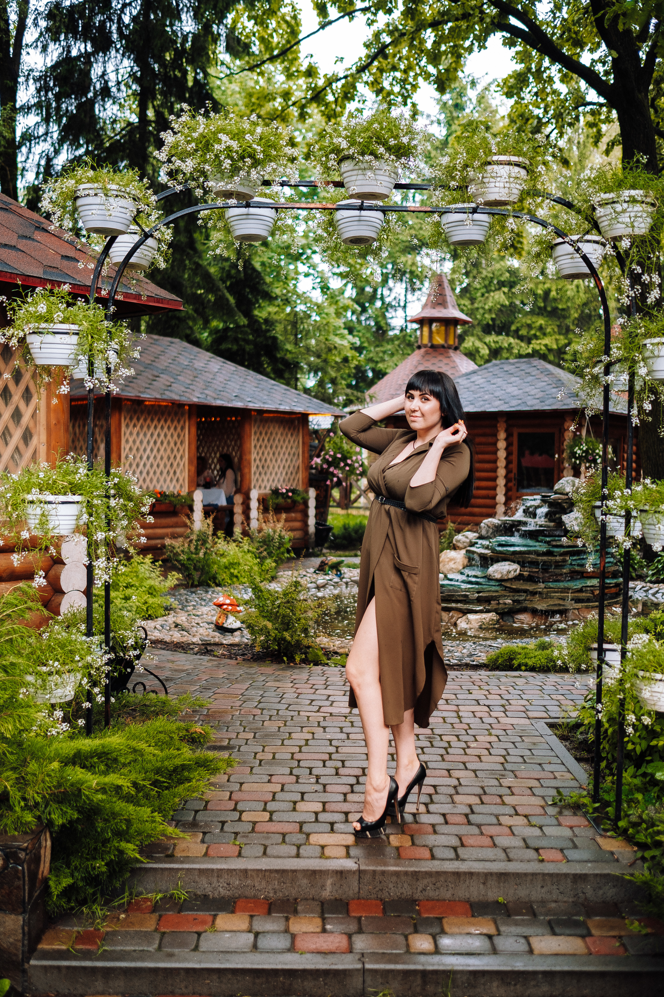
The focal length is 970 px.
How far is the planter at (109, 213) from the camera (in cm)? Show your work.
Edge pixels: (76, 206), (136, 206)
Physical size ≈ 22.2 cm
Size in pixels = 136 − 76 = 60 px
Depth = focal length × physical size / size in pixels = 970 × 22.2 / 60 = 358.9 cm
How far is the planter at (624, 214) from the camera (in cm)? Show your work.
Edge pixels: (593, 204), (656, 204)
Physical size ≈ 22.9 cm
Size in pixels = 656 − 593 = 63 px
Depth = focal length × physical size / size in pixels = 970 × 22.9 / 63 = 352.6 cm
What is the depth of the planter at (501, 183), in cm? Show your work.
Edge pixels: (468, 177), (527, 177)
Physical size ≈ 21.4 cm
Size in pixels = 527 − 468 = 59 px
Depth = focal length × physical size / size in pixels = 970 × 21.4 / 59 = 351.8 cm
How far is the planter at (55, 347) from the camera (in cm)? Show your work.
Edge pixels: (26, 342), (77, 342)
Physical size ≈ 19.2 cm
Size in pixels = 77 − 26 = 51 px
Depth = focal length × physical size / size in pixels = 970 × 19.2 / 51 = 365.2 cm
